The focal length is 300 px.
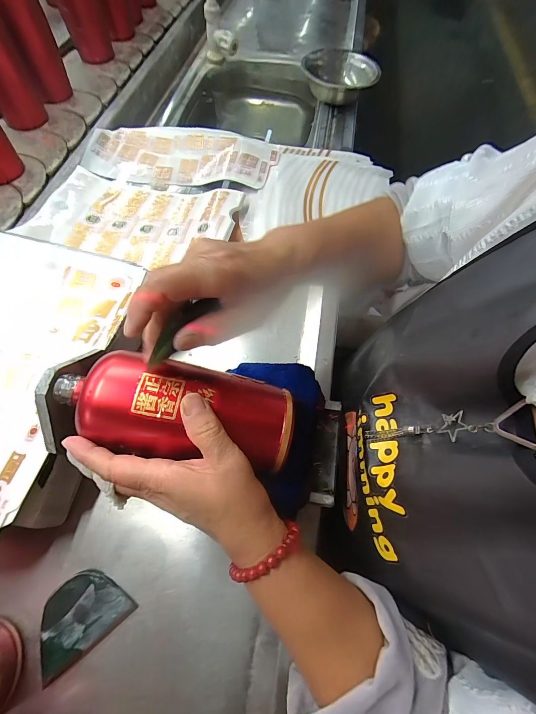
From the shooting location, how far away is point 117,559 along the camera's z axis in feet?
0.960

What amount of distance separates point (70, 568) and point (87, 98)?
86.1cm

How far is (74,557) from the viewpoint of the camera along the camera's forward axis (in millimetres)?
297

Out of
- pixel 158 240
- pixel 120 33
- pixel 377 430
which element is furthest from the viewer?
pixel 120 33

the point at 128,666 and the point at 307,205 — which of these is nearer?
the point at 128,666

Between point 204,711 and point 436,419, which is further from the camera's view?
point 204,711

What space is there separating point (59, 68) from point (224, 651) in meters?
0.978

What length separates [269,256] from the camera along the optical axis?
21.3 cm

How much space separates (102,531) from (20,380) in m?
0.182

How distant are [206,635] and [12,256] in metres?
0.489

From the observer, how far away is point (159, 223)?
48.5 cm

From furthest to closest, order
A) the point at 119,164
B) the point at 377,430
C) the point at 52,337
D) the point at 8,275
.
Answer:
the point at 119,164 → the point at 8,275 → the point at 52,337 → the point at 377,430

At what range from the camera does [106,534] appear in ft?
0.989

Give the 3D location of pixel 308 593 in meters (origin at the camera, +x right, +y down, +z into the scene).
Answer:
(0.027, 0.158, 0.199)

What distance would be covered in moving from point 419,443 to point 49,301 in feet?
1.407

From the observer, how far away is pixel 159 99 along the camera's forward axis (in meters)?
0.715

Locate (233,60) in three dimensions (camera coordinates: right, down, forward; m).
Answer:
(-0.089, -0.756, 0.758)

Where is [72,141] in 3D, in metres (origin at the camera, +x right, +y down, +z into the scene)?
(-0.377, -0.415, 0.573)

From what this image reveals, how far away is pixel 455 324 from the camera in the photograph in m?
0.204

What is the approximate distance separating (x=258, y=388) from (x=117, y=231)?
0.391 meters

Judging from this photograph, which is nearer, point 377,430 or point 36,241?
point 377,430

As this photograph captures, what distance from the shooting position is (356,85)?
64.1 centimetres

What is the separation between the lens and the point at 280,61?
818 millimetres
